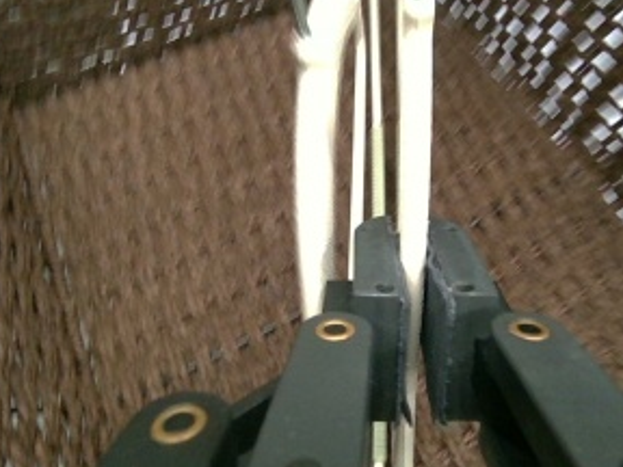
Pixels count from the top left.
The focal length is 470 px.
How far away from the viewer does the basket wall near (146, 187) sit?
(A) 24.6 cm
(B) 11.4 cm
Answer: A
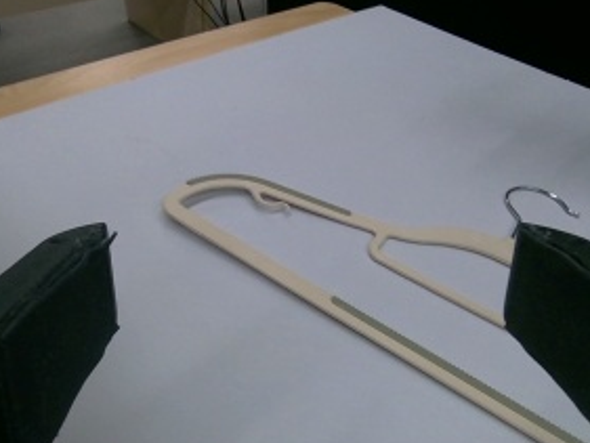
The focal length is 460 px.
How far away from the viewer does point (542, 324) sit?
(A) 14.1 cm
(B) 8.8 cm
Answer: B
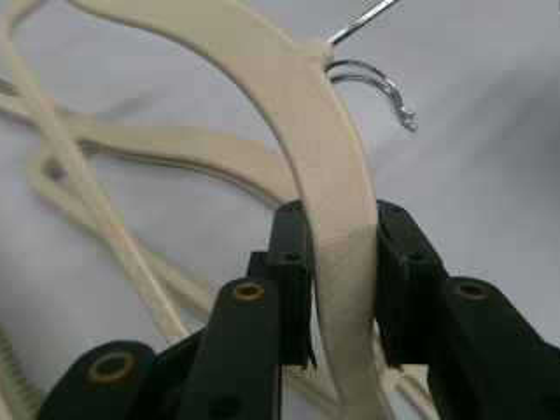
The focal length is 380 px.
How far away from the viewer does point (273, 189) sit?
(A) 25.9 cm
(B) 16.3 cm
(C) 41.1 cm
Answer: B
